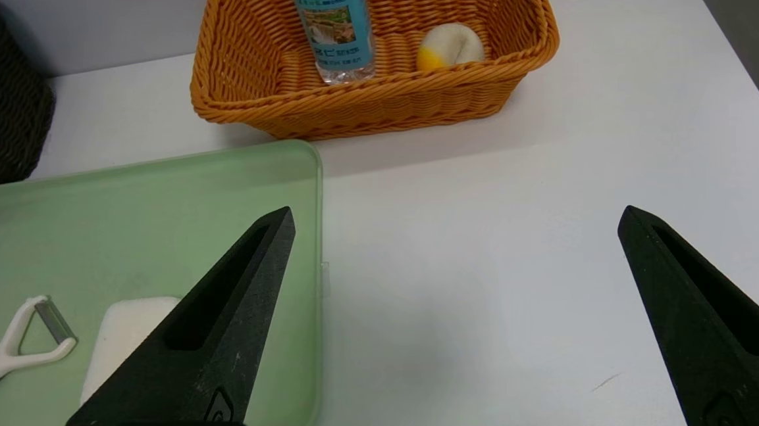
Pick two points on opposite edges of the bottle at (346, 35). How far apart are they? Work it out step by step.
Physical size ≈ 5.7 cm
Opposite edges: (310, 43), (371, 31)
Apparent size = √((371 − 310)² + (43 − 31)²) = 62 px
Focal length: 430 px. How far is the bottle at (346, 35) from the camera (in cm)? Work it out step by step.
Depth = focal length × physical size ÷ apparent size = 430 × 5.7 ÷ 62 = 39.5 cm
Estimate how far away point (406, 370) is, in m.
0.311
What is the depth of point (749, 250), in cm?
32.2
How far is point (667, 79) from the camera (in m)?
0.406
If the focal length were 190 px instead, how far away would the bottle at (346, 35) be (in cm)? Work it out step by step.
Depth = focal length × physical size ÷ apparent size = 190 × 5.7 ÷ 62 = 17.5 cm
